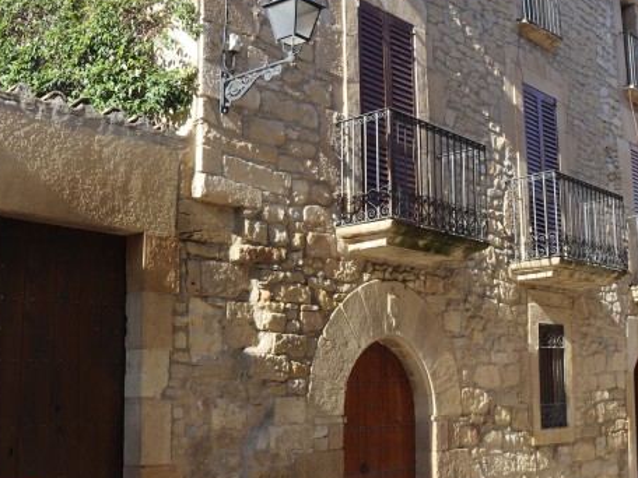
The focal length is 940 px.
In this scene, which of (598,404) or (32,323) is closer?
(32,323)

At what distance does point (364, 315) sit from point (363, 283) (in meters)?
0.27

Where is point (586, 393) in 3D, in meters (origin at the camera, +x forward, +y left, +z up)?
(10.95, -3.03, -1.75)

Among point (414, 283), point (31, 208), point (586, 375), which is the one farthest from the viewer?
point (586, 375)

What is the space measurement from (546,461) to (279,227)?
4.59m

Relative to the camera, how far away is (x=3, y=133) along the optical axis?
17.6ft

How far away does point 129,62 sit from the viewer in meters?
6.79

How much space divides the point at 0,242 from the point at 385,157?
3725 mm

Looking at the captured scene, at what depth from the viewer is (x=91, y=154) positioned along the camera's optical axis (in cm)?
584

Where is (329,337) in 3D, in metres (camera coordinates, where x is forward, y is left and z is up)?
(7.33, -0.08, -0.76)

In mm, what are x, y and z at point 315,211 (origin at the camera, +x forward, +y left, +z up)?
(7413, 29, 216)

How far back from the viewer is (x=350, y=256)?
25.1 ft

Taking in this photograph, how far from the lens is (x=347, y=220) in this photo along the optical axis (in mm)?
7621

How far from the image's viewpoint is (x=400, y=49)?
28.4 ft

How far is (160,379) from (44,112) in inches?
73.3

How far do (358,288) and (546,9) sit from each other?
5.33 meters

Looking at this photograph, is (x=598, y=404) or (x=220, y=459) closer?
(x=220, y=459)

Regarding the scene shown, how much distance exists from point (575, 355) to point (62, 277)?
22.1ft

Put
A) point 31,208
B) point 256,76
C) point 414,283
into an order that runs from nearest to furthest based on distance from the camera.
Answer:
point 31,208 < point 256,76 < point 414,283

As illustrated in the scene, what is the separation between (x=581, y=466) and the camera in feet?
34.9

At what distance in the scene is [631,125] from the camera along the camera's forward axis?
43.2 feet

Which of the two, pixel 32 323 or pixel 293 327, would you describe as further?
pixel 293 327

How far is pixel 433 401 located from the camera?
8.42 meters
